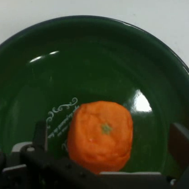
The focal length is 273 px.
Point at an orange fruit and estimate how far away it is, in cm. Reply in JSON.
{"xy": [100, 139], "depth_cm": 21.2}
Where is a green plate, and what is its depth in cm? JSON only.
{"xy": [66, 67], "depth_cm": 28.2}
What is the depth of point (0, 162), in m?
0.116
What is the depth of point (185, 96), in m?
0.249
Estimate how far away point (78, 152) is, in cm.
21.5
